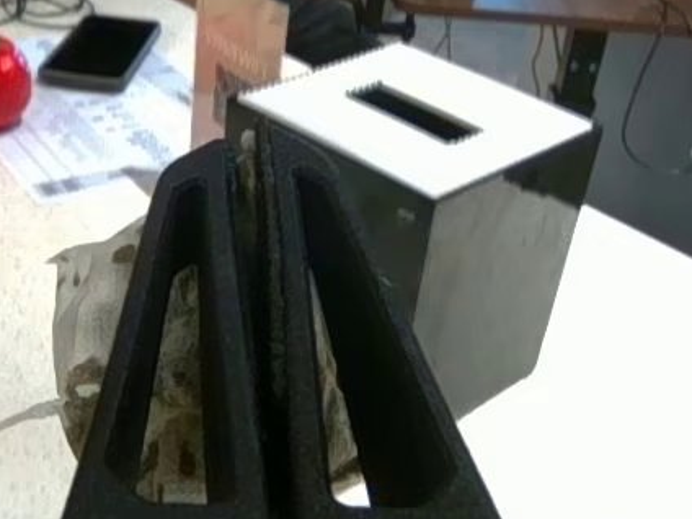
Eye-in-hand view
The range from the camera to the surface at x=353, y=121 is 51.9cm.
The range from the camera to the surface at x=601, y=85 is 180.1cm.
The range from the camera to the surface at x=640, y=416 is 60.4cm.
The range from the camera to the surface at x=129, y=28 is 100.8cm.
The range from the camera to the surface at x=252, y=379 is 9.2cm.
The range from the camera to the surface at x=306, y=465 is 8.5cm.
